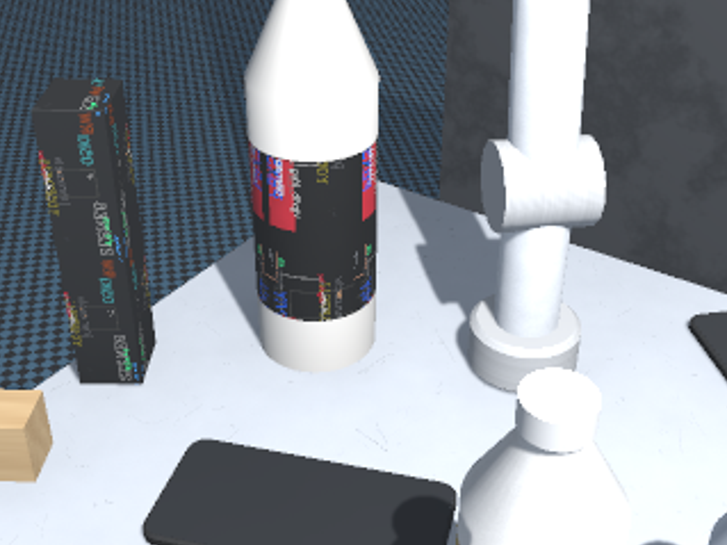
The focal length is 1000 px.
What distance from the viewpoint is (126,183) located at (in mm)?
578

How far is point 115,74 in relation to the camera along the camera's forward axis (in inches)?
108.36

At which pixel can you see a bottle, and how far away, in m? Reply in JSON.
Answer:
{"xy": [313, 144], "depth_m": 0.551}

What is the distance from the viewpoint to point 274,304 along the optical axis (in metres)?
0.62

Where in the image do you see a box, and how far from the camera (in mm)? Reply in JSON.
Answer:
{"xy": [96, 226], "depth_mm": 567}

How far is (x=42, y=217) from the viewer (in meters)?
2.13

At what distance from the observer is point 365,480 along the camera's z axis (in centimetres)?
55.4

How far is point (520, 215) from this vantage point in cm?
55.5

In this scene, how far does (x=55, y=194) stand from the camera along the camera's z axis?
1.826ft

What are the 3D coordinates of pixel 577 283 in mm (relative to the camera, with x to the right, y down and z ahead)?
(156, 8, 723)

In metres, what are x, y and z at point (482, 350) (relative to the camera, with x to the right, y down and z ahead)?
(0.073, 0.048, 0.620)

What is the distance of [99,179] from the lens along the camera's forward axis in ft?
1.80
